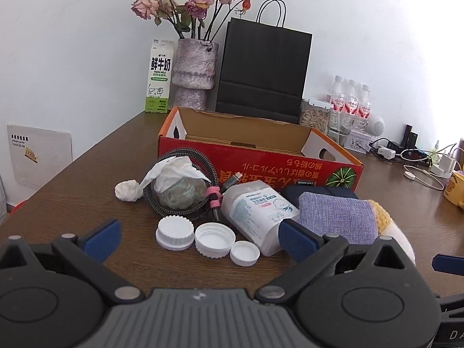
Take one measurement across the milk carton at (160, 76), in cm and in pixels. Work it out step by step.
Real span ≈ 6.8 cm
Edge pixels: (148, 75), (170, 77)
Apparent span = √((170 − 148)² + (77 − 75)²) = 22 px
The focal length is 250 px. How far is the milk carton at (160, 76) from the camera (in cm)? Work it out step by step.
Distance = focal length × real span / apparent span = 250 × 6.8 / 22 = 77.3 cm
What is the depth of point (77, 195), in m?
0.297
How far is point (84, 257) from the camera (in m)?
0.075
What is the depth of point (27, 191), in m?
1.083
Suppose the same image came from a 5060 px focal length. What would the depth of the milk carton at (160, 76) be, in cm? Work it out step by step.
Distance = focal length × real span / apparent span = 5060 × 6.8 / 22 = 1564.0 cm
